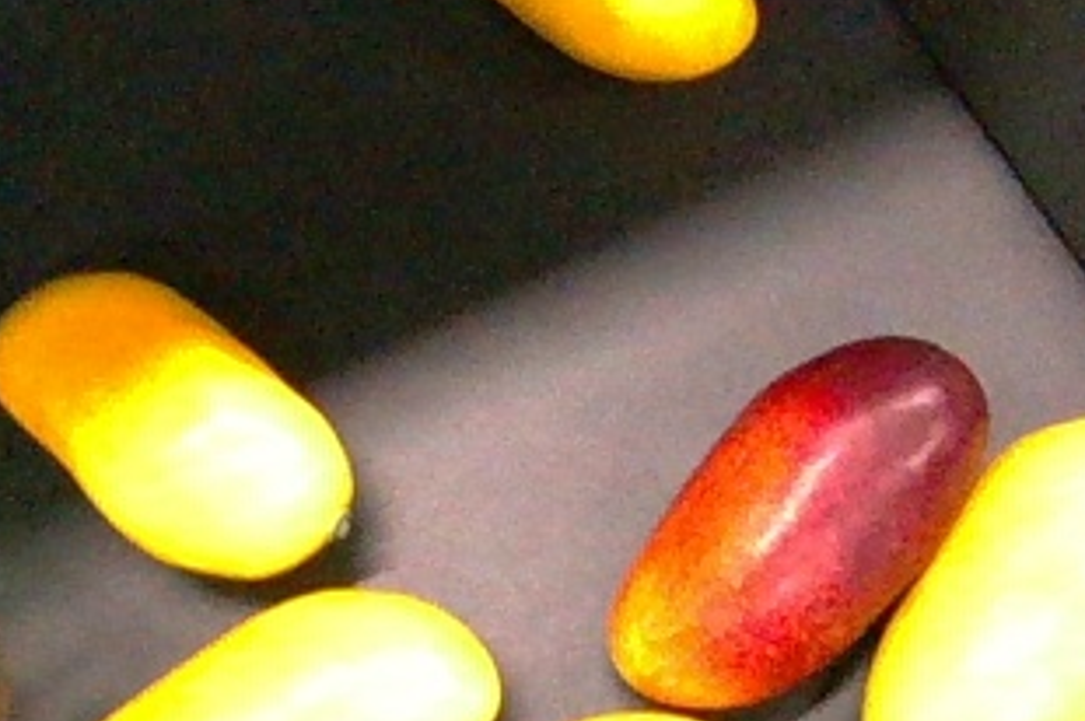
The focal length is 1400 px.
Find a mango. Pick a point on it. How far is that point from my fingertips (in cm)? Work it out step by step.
Where the fingertips would meet: at (572, 673), depth ≈ 10.0 cm
Mango: at (817, 509), depth ≈ 34.8 cm
Forward = object depth - fingertip depth = 34.8 - 10.0 = 24.8 cm
Right of the fingertips ≈ 8.1 cm
Down from the fingertips ≈ 1.5 cm
Total distance = √(forward² + right² + down²) = √(24.8² + 8.1² + 1.5²) = 26.1 cm
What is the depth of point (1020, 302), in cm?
42.8
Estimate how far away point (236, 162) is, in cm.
47.4
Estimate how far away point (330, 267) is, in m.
0.455
